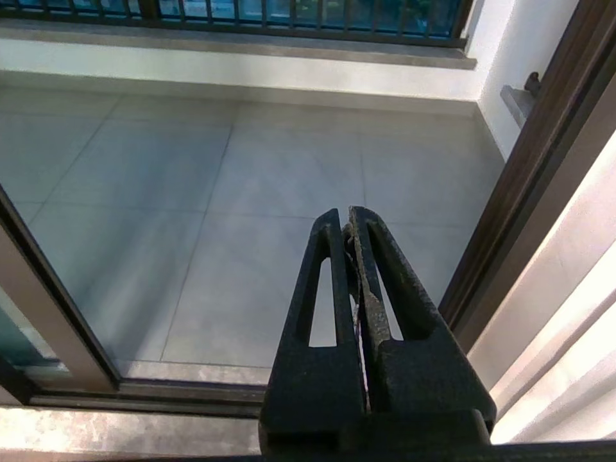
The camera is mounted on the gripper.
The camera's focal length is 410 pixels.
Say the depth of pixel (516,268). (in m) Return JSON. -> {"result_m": 0.54}
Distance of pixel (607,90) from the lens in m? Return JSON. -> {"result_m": 0.37}
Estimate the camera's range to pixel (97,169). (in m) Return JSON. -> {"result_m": 1.63}
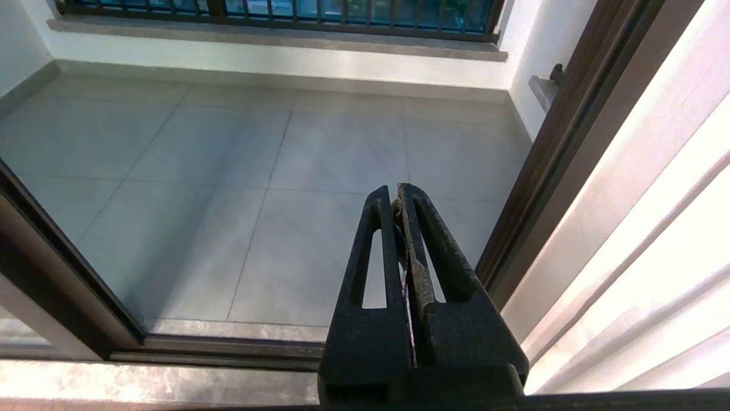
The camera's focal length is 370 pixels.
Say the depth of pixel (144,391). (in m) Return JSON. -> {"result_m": 0.93}
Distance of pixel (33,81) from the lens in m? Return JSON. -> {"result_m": 1.86}
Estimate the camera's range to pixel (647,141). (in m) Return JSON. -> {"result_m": 0.38}
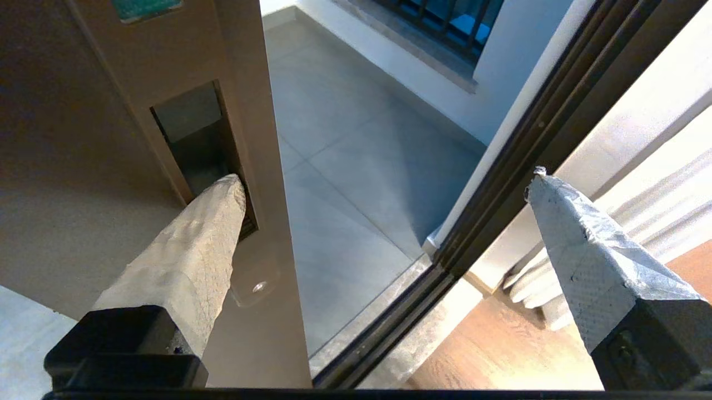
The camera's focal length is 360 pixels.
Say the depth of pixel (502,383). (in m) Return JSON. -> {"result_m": 1.03}
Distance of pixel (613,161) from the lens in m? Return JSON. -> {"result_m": 0.66}
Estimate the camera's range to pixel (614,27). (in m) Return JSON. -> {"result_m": 0.53}
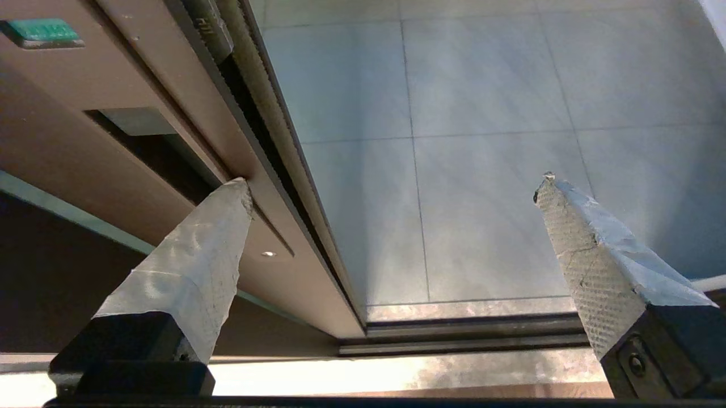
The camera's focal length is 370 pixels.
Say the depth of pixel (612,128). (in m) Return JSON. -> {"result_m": 1.31}
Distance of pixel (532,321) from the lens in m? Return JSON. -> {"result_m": 1.07}
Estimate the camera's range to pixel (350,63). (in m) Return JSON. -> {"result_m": 1.46}
